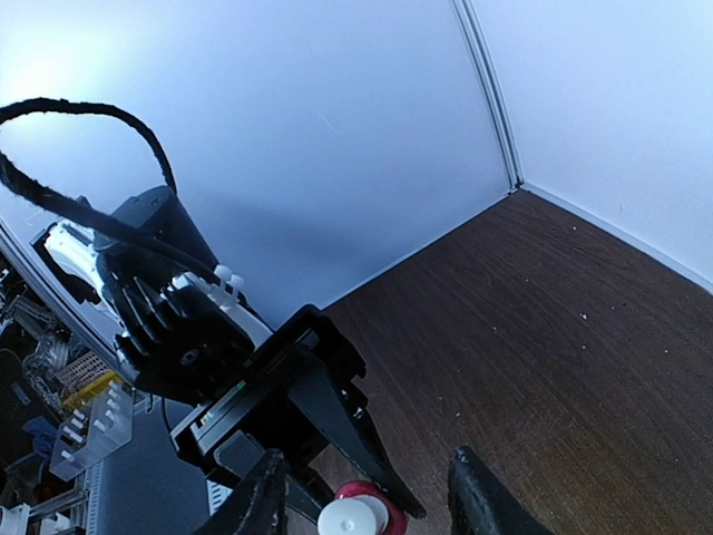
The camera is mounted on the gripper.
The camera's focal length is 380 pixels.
(1) distance camera pixel (x=199, y=236)
Solution: I'd say 20.2 cm.
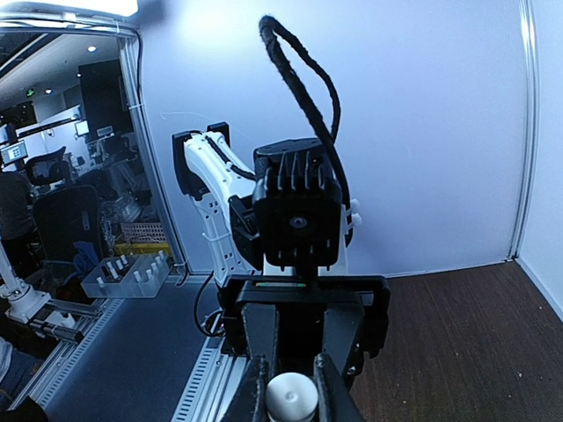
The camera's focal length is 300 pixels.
(2) distance camera pixel (x=310, y=290)
Solution: I'd say 16.4 cm.
